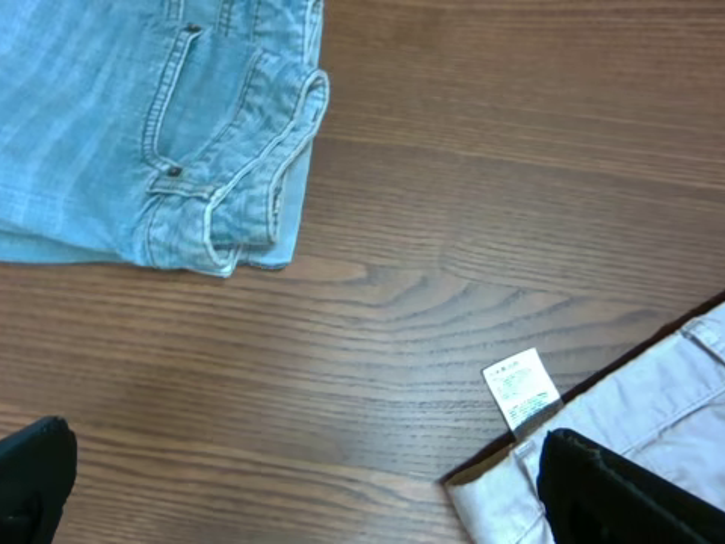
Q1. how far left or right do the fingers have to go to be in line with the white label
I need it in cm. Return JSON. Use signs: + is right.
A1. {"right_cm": 12.5}

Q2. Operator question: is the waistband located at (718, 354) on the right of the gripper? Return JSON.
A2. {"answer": true}

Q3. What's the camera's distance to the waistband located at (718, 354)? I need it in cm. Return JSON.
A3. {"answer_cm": 28.3}

